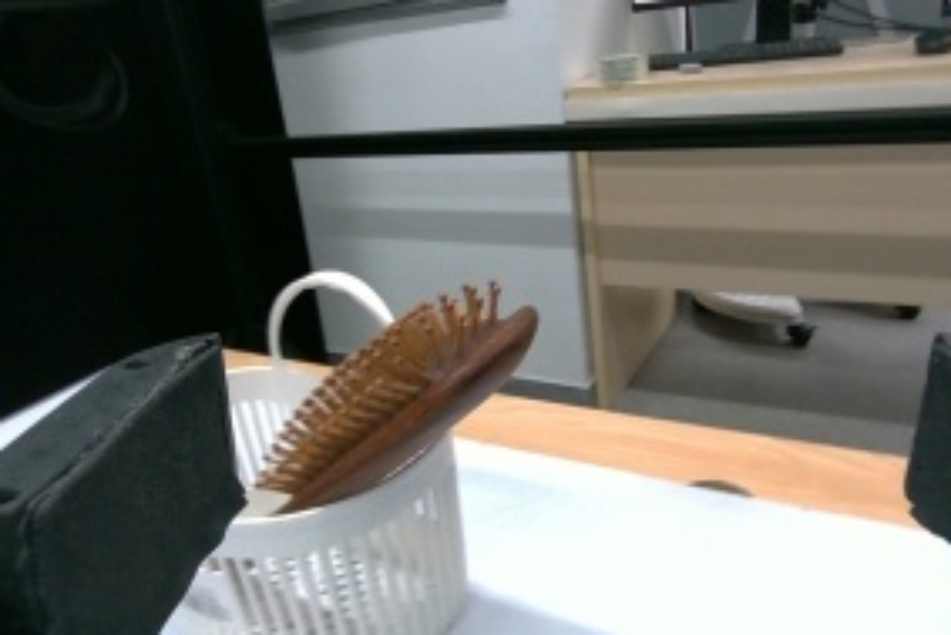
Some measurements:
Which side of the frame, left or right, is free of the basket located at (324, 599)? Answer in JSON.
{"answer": "right"}
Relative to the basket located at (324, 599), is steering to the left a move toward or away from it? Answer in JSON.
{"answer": "toward"}
